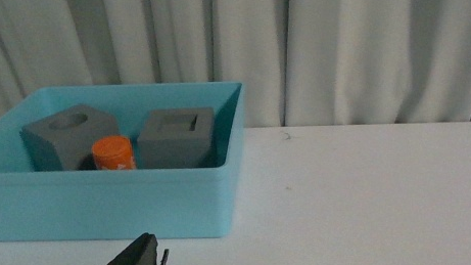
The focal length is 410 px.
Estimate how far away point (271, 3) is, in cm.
59.5
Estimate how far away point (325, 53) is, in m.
0.619
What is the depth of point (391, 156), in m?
0.617
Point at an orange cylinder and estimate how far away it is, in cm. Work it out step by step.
Pixel: (111, 150)
Edges: (92, 152), (133, 152)
Apparent span = 133 - 92 = 41 px
Real span ≈ 4.6 cm
Distance = focal length × real span / apparent span = 410 × 4.6 / 41 = 46.0 cm
